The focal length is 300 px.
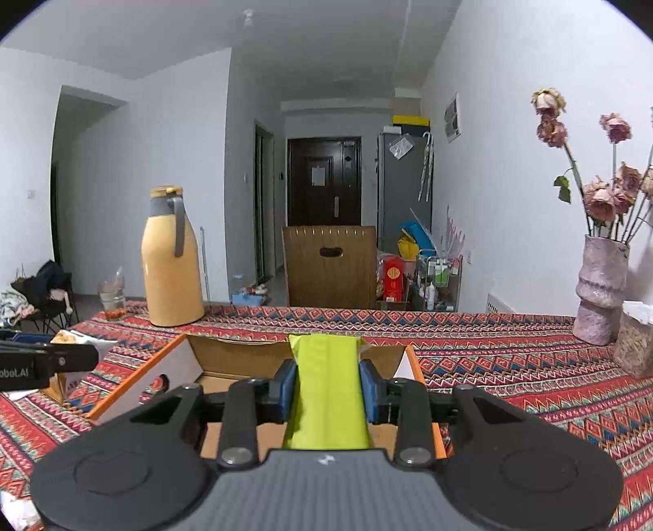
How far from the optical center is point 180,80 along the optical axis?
7.496ft

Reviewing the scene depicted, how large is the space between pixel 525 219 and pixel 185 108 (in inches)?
119.60

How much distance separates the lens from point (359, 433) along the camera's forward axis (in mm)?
93

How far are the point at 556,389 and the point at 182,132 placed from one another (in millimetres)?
3283

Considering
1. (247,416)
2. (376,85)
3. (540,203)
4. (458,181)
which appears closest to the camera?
(247,416)

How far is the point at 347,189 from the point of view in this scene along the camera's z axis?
4.635 m

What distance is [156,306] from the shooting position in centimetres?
60.6

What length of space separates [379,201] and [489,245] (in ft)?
5.416

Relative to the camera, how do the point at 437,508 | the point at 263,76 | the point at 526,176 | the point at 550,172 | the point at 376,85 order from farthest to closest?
the point at 376,85, the point at 263,76, the point at 526,176, the point at 550,172, the point at 437,508

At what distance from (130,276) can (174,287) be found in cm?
305.9

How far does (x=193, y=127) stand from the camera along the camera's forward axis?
2.438 meters

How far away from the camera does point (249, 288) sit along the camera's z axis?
129.86 inches

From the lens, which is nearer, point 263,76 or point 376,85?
point 263,76

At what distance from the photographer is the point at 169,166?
2568 mm

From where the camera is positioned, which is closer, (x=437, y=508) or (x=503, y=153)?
(x=437, y=508)

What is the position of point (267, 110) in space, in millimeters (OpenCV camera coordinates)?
(-811, -2446, 3457)

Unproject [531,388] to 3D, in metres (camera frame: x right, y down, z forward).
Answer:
(0.311, 0.143, 0.374)

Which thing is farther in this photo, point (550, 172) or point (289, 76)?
point (289, 76)

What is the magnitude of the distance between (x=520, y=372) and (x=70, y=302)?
2.779m

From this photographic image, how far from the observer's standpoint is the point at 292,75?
3103mm

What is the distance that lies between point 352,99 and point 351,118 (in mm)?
385

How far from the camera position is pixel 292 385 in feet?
0.359

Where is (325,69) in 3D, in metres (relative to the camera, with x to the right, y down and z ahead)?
(-0.026, -2.721, 2.939)
